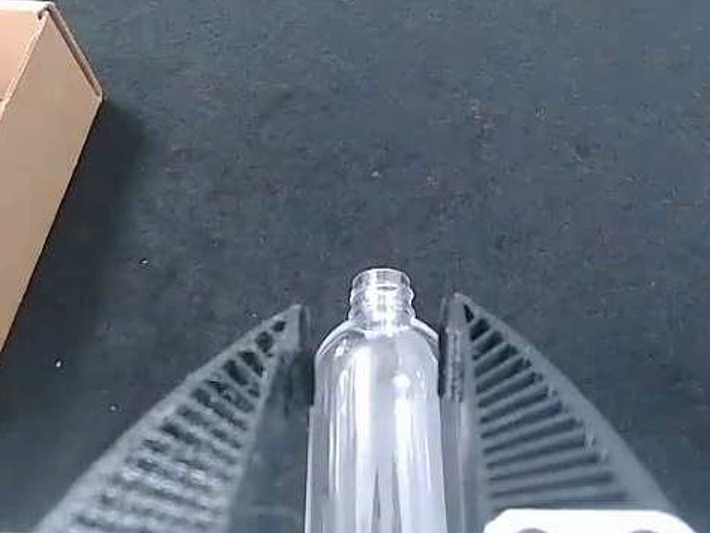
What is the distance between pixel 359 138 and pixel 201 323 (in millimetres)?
97

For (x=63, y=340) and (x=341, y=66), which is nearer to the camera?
(x=63, y=340)

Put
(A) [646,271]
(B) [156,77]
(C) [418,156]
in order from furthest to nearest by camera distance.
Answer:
(B) [156,77] > (C) [418,156] > (A) [646,271]

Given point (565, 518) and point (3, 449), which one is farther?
point (3, 449)

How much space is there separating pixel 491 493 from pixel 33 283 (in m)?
0.222

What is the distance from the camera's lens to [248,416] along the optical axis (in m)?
0.105

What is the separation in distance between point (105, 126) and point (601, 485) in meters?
0.266

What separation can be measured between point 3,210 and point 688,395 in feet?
0.769

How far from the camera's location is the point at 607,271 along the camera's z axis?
0.231 meters

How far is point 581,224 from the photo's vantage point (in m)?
0.242

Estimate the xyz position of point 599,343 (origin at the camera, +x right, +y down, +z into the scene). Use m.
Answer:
(0.079, 0.025, 0.219)

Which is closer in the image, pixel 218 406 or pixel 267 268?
pixel 218 406

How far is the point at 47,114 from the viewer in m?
0.262

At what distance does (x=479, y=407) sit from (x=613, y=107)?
0.201m

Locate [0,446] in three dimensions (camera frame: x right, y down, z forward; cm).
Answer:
(-11.7, 5.9, 23.0)

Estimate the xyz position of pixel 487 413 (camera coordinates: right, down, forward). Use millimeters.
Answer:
(20, 22, 103)

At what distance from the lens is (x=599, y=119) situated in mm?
264

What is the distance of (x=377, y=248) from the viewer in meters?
0.249

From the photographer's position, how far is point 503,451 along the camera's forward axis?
0.313 feet

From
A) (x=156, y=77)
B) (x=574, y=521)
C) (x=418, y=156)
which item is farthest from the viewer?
(x=156, y=77)

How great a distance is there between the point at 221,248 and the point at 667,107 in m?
0.182

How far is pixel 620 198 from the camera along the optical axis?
9.64 inches

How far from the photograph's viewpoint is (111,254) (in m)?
0.264
